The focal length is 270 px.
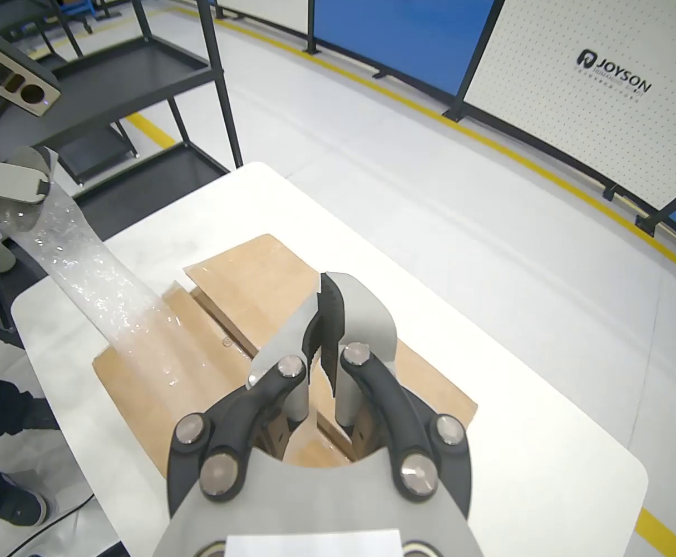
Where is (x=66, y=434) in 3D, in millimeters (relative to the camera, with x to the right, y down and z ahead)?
(-380, 218, 345)

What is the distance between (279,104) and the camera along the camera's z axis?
1896 millimetres

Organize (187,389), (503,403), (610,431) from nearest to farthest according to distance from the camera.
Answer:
(187,389), (503,403), (610,431)

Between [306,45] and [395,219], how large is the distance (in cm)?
223.5

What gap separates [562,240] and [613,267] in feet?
0.965

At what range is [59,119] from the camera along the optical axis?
49.5cm

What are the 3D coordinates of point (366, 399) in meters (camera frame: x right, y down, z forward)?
(0.008, 0.037, 0.079)

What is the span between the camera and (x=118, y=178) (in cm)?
88.7

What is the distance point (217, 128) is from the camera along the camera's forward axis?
1628 millimetres

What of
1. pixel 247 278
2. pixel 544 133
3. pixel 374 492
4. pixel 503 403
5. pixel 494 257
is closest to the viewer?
pixel 374 492

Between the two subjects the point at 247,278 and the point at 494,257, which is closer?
the point at 247,278

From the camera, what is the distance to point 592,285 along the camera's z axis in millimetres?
1314

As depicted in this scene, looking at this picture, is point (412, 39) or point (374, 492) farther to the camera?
point (412, 39)

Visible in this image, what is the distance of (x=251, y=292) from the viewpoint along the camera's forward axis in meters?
0.296

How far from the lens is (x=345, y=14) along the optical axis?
203.6cm

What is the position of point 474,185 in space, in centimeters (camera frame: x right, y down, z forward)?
(81.7, -53.8, 162.0)

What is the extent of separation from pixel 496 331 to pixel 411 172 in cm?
100.9

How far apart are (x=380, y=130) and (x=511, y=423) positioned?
1.871 metres

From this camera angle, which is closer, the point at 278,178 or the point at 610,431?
the point at 278,178

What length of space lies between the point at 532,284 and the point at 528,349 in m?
0.345

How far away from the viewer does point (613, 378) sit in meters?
1.072

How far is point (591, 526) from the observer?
0.341 meters

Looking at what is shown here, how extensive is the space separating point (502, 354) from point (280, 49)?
3.055 m
